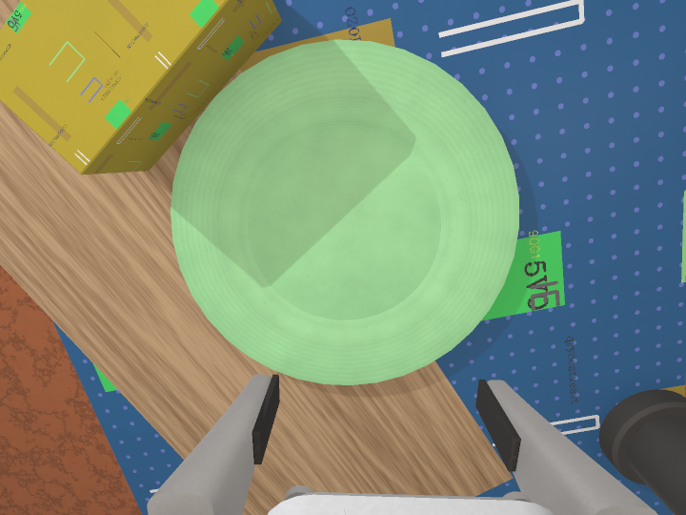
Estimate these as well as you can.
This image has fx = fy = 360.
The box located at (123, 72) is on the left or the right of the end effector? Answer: Left
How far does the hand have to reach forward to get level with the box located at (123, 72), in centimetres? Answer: Approx. 11.0 cm
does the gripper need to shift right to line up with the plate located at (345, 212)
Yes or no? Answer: No
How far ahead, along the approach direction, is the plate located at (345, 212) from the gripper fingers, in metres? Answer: Approx. 0.182 m
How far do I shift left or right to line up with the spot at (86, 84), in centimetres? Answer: Left by 15.3 cm
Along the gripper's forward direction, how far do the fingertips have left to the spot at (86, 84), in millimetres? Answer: Approx. 110 mm
